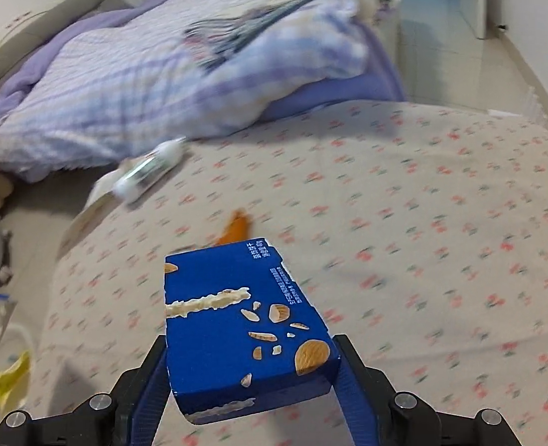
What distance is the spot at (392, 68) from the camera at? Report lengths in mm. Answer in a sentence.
From the look of it, the spot at (392, 68) is 361 mm from the camera.
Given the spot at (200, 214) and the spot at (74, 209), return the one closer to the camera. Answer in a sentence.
Comparing the spot at (200, 214) with the spot at (74, 209), the nearer to the camera is the spot at (200, 214).
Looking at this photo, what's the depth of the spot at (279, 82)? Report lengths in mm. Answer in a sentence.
Measured from the camera, the spot at (279, 82) is 336 mm away.
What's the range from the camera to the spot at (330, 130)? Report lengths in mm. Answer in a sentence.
The spot at (330, 130) lies at roughly 371 mm from the camera.
